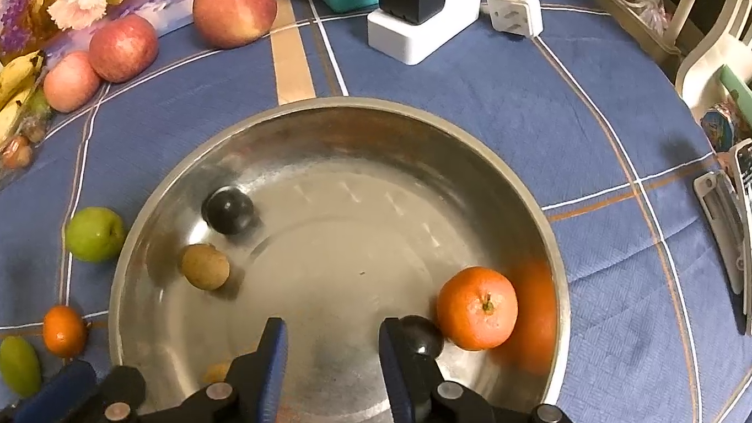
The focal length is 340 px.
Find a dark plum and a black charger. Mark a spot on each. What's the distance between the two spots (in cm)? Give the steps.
Dark plum: pixel (229, 210), depth ~ 17.8 cm
Black charger: pixel (412, 6), depth ~ 19.0 cm
Offset across the image ~ 18.6 cm
Depth offset = 19.0 - 17.8 = 1.2 cm
Straight-line distance = sqrt(offset across the image**2 + depth offset**2) = sqrt(18.6**2 + 1.2**2) = 18.6 cm
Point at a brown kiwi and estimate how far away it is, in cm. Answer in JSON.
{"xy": [205, 268], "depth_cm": 16.8}
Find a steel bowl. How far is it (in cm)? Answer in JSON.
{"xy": [525, 215], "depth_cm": 14.5}
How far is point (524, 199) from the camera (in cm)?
14.5
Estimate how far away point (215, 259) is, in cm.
17.1
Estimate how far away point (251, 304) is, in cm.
17.9
